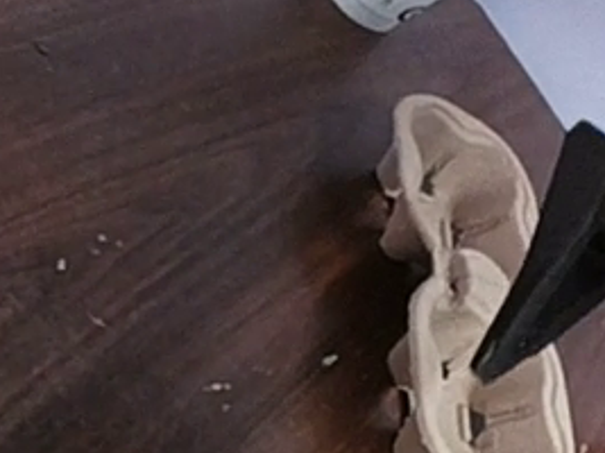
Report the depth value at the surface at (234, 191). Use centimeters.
About 34 centimeters.
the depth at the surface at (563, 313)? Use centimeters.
About 22 centimeters.
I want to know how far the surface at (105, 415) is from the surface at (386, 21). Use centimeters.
About 32 centimeters.
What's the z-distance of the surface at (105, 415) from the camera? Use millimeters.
About 255 millimeters.
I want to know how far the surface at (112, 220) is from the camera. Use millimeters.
About 295 millimeters.
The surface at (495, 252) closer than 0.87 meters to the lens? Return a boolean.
True
